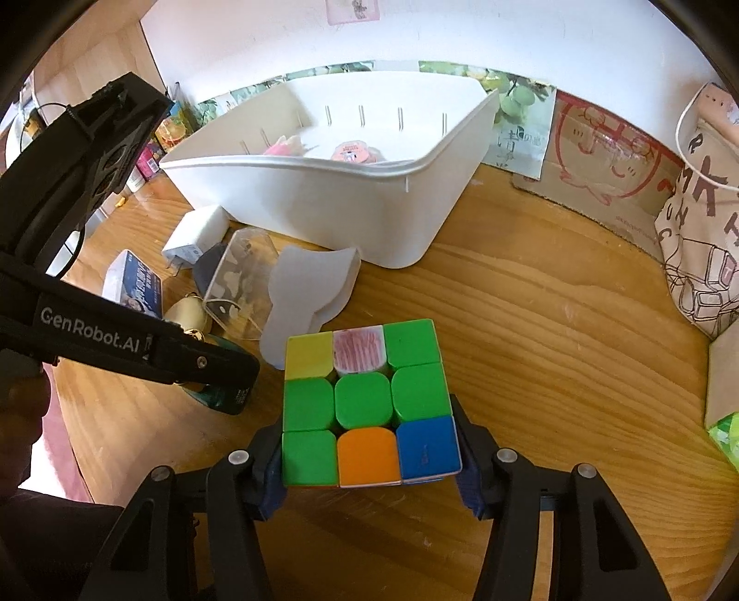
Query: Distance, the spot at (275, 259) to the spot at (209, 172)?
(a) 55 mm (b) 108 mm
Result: (b)
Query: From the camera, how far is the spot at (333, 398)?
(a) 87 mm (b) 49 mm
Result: (a)
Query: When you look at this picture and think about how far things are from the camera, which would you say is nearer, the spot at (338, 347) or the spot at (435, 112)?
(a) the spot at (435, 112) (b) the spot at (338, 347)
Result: (b)
